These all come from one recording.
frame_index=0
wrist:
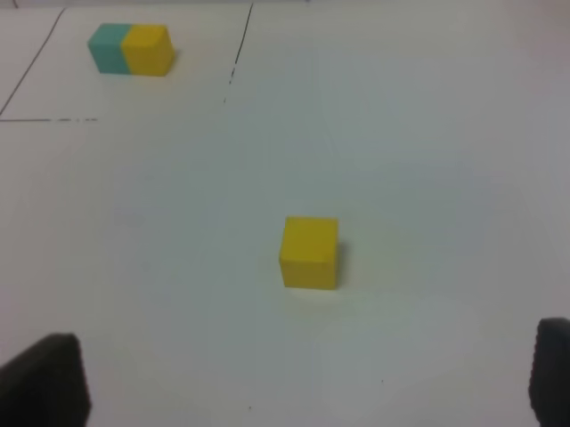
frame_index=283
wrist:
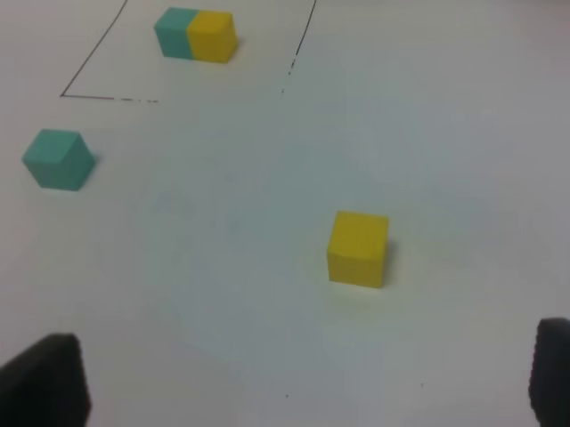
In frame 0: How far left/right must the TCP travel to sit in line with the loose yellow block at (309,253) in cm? right 2.1
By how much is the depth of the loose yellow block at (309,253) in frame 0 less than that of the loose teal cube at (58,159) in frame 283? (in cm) 8.6
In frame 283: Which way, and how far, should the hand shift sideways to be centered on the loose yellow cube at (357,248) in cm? right 5.5
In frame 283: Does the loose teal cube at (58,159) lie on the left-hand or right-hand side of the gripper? left
